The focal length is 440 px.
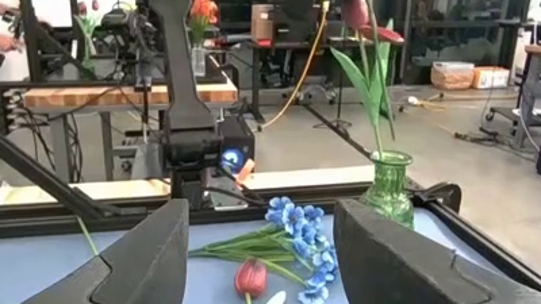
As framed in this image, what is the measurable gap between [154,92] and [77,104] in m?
0.276

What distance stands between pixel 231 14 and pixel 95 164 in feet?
7.822

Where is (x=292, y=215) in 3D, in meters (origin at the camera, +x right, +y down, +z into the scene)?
(0.026, 0.081, 0.568)

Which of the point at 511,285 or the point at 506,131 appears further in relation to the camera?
the point at 506,131

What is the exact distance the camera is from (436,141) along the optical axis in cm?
386.4

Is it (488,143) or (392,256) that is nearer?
(392,256)

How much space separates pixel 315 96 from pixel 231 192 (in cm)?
434.1

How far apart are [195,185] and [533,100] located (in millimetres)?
3748

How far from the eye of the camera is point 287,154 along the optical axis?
3.424 m

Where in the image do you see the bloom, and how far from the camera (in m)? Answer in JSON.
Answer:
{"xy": [355, 8], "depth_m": 0.455}

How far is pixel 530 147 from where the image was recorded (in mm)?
3655

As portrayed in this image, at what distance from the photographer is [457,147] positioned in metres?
3.720

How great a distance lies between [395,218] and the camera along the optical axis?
54.0cm

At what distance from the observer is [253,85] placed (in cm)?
447.4

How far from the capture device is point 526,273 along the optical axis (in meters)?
0.533

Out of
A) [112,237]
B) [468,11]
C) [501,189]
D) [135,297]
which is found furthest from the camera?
[468,11]

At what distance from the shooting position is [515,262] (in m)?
0.553

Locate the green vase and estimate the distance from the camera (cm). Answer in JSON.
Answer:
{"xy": [388, 184], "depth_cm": 54.3}

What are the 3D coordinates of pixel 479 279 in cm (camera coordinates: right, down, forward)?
(3.2, 1.9, 7.0)
